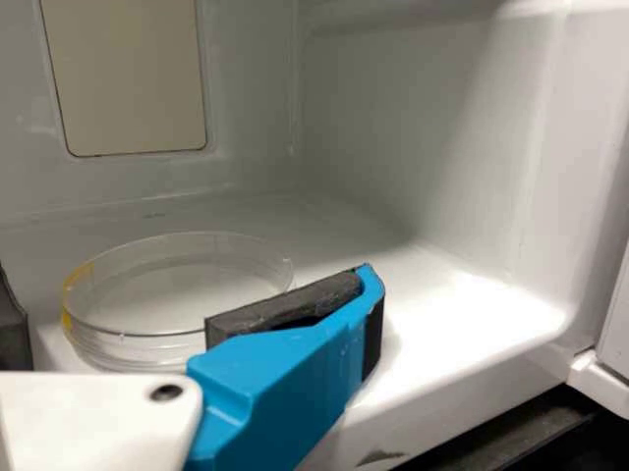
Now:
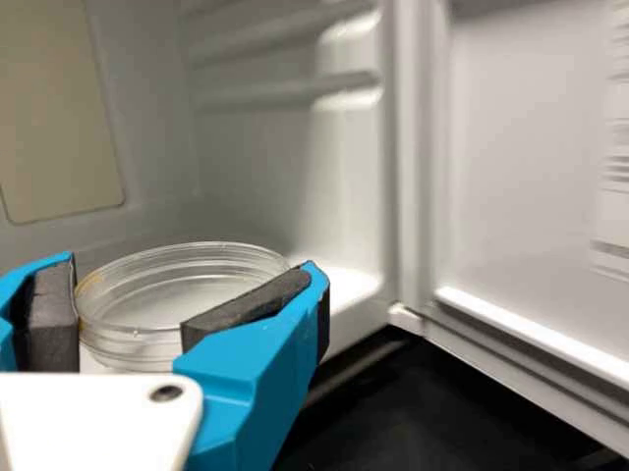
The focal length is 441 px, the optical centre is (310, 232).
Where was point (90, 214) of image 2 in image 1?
[164, 157]
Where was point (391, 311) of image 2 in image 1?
[575, 365]
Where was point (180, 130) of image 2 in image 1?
[284, 63]
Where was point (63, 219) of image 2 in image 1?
[131, 159]
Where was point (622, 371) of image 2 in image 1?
out of view
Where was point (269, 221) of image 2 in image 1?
[387, 194]
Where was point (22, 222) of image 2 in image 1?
[82, 156]
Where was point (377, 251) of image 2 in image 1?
[580, 268]
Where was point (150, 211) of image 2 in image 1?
[235, 163]
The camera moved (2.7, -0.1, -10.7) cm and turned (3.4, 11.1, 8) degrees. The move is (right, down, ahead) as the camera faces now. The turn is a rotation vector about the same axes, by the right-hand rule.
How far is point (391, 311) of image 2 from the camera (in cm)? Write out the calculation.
In image 1: (575, 365)
Lens distortion: small
With the camera's turn undone = (575, 365) rotated by (-3.4, -11.1, -8) degrees = (489, 350)
Shift in x = 489 - 391 = 98 px
Pixels from centre = 489 - 310 = 179 px
Depth = (focal length * move right - pixels from centre * move ahead) / shift = (441 * 2.7 - 179 * (-10.7)) / 98 = (1190.7 - (-1915.3)) / 98 = 3106 / 98 = 31.7 cm
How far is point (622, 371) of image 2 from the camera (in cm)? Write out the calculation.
In image 1: out of view, so can't triangulate
Depth by eye ~ 18.8 cm
